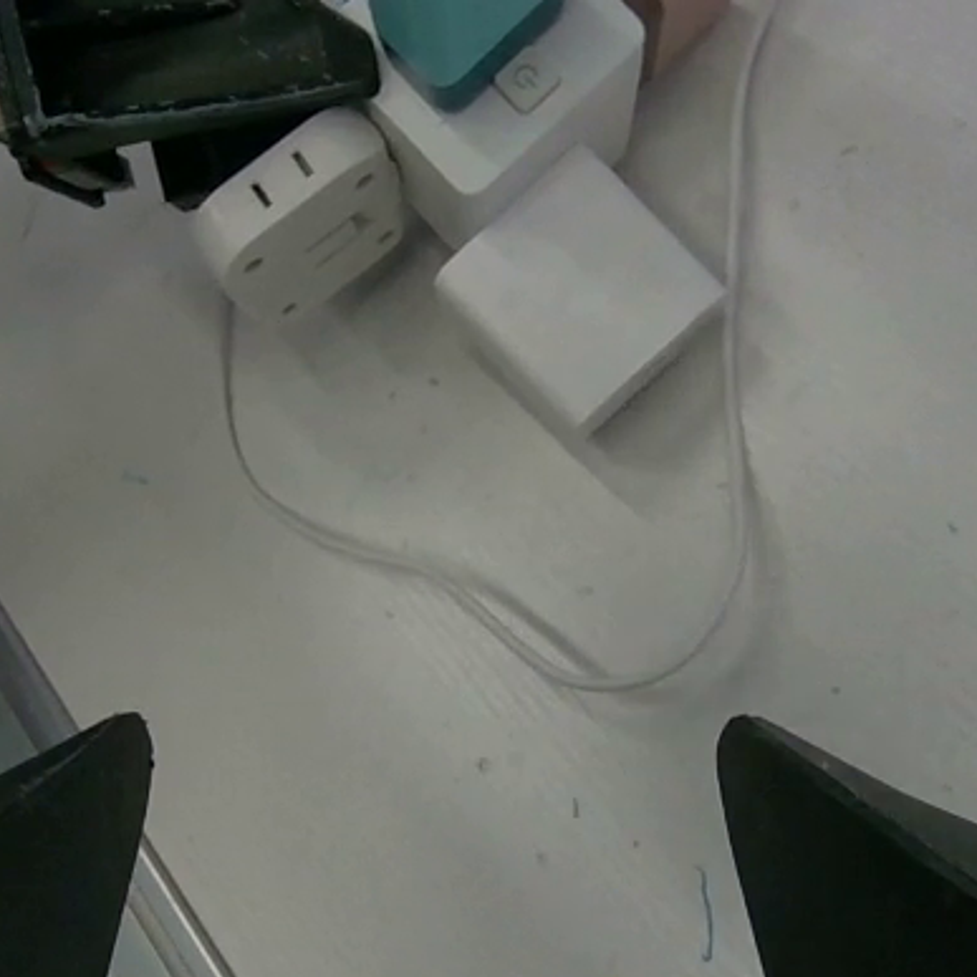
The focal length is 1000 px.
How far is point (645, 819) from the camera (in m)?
0.269
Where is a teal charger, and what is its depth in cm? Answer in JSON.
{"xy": [453, 44], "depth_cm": 22.0}
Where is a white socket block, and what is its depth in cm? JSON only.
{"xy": [576, 291], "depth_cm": 24.2}
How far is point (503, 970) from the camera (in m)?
0.283
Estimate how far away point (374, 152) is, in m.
0.241
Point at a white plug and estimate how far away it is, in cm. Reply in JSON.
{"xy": [311, 213], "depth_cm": 24.7}
